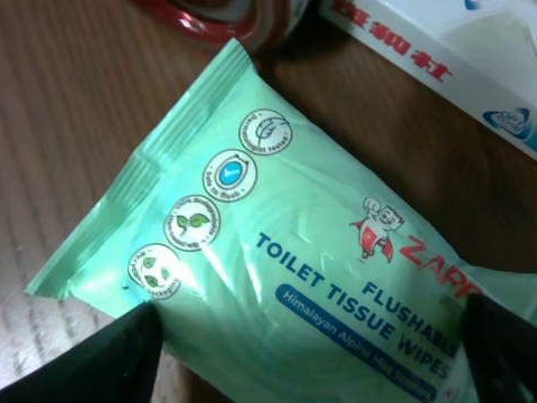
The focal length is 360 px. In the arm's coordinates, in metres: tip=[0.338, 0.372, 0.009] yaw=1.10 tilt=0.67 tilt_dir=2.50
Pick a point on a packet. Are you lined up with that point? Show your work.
Packet: at (309, 286)
Going straight down, the gripper lands at: (303, 333)
Offset right in the image ≈ -0.001 m
Offset up in the image ≈ 0.012 m
Image right, in the arm's axes = (cos(yaw), sin(yaw)) = (cos(1.10), sin(1.10)) = (0.454, 0.891)
Image up, in the arm's axes = (-sin(yaw), cos(yaw)) = (-0.891, 0.454)
Move = offset right × image right + offset up × image up = -0.001 × (0.454, 0.891) + 0.012 × (-0.891, 0.454) = (-0.011, 0.005) m
Goal = tip + move = (0.338, 0.372) + (-0.011, 0.005) = (0.327, 0.377) m
Distance to move = √((-0.011)² + 0.005²) = 0.012 m
Lined up (within 0.02 m)? 0.012 < 0.02, so yes
